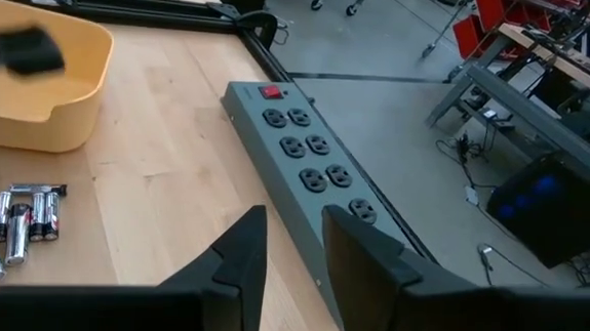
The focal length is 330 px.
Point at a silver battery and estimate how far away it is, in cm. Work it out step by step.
Location: (21, 209)
Endpoints: (14, 264), (21, 204)
Size in the image = √((21 - 14)² + (264 - 204)²) = 60 px
Actual size ≈ 4.9 cm
Depth = focal length × actual size / size in the image = 330 × 4.9 / 60 = 27.0 cm
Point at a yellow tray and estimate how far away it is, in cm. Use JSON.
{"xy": [60, 115], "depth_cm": 28.5}
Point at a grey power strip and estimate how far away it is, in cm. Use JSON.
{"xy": [301, 164], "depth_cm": 38.1}
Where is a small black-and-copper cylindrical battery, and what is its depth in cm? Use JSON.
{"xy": [50, 229], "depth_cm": 26.8}
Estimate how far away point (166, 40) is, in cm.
53.6
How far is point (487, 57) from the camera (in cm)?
226.1
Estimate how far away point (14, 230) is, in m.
0.26
